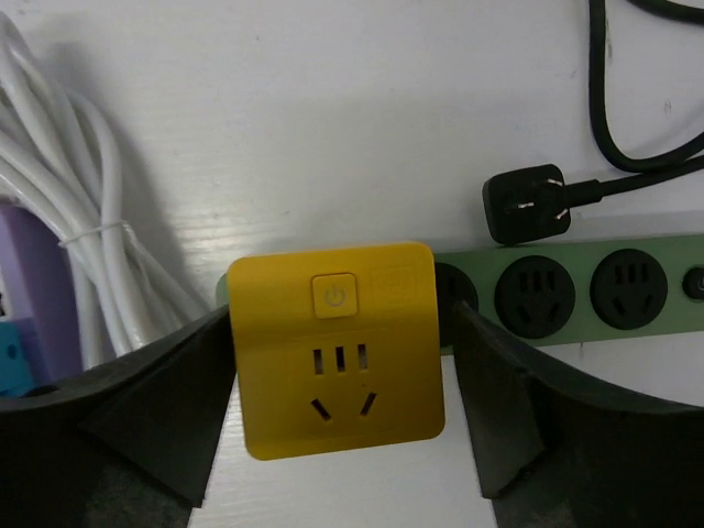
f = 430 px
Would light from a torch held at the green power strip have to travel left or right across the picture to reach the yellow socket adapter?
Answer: Left.
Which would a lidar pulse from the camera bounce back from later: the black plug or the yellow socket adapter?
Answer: The black plug.
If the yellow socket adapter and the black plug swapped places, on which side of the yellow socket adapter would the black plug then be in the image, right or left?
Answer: Left.
